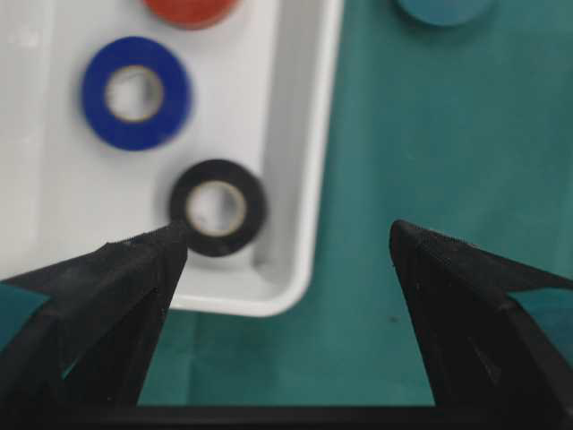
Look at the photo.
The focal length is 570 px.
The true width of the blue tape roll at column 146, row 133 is 7.3 cm.
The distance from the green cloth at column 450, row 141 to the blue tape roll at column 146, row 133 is 20.6 cm.
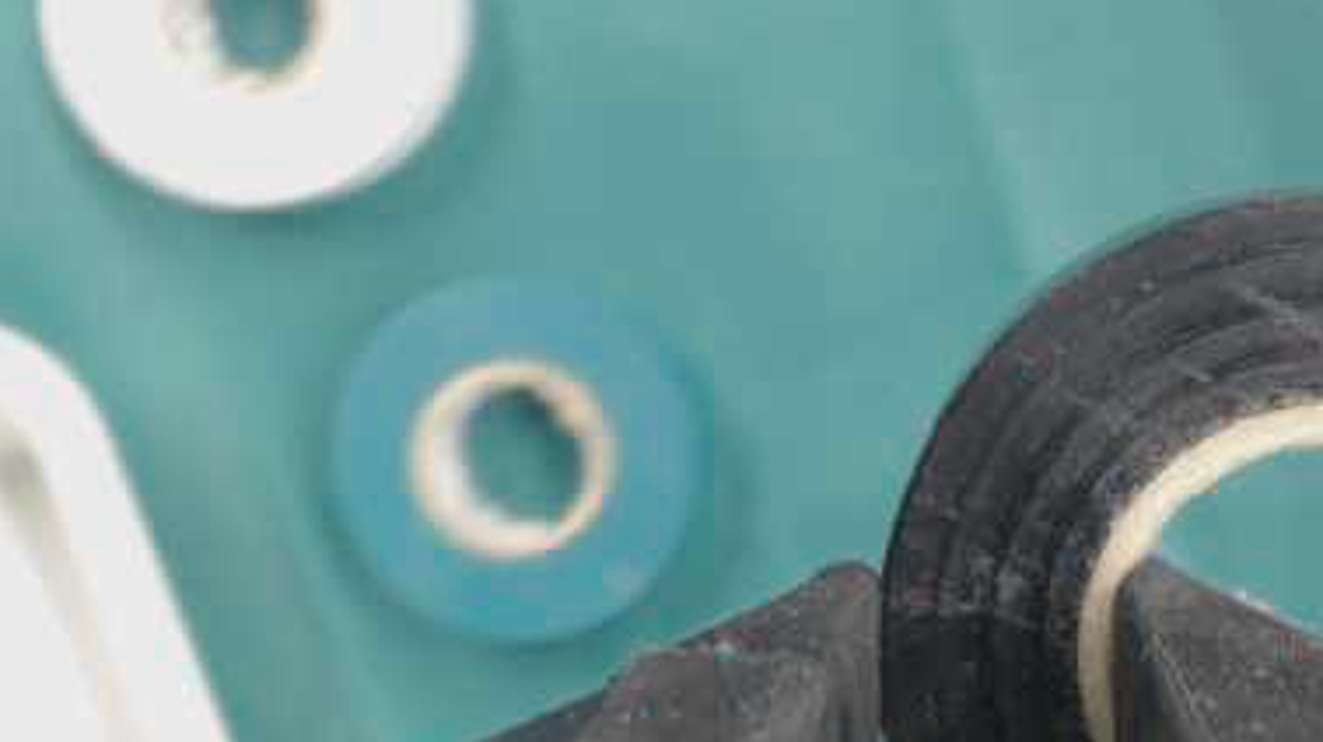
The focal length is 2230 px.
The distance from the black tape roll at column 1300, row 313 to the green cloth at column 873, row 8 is 30.8 cm.
